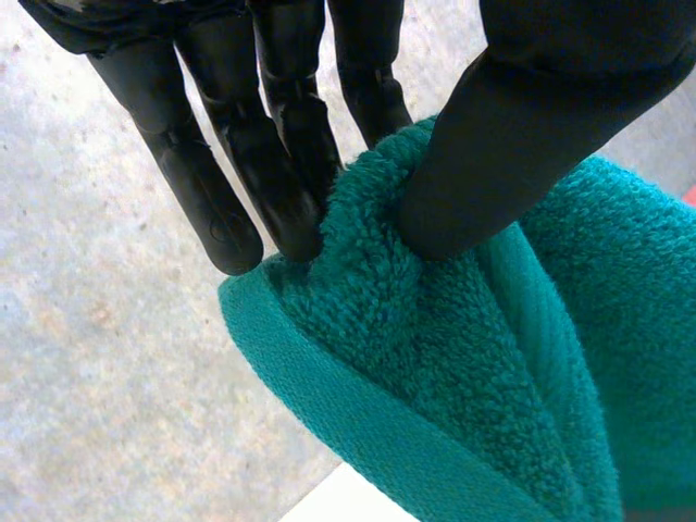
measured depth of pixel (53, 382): 0.57m
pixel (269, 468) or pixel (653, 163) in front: Pixel (269, 468)
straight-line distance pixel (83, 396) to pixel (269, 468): 0.29m
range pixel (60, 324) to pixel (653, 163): 1.30m
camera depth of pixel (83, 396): 0.58m
